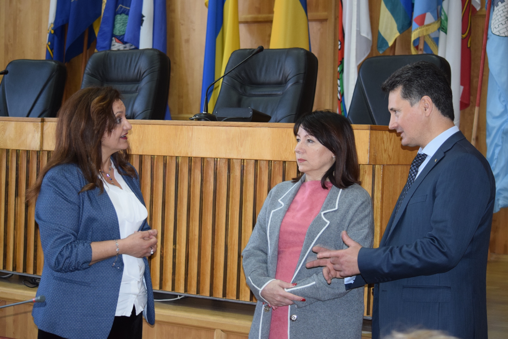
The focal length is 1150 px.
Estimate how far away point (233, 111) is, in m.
5.124
